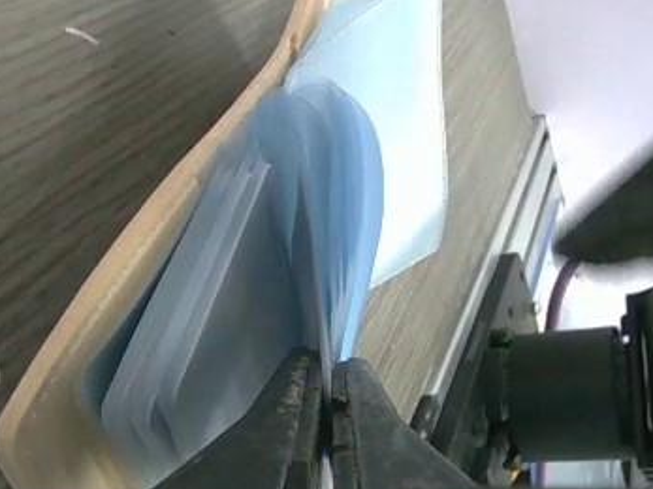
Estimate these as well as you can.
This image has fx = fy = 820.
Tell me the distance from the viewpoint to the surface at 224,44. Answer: 0.231 metres
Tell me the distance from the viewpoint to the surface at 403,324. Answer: 0.322 metres
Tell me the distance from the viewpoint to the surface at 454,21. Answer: 0.444 metres
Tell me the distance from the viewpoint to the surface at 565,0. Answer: 0.585 metres
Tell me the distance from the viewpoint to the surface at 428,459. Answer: 0.091 metres
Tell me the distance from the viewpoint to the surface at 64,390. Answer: 0.130 metres
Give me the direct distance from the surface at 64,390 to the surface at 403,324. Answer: 0.206 metres
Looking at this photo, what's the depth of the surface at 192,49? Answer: 0.216 metres
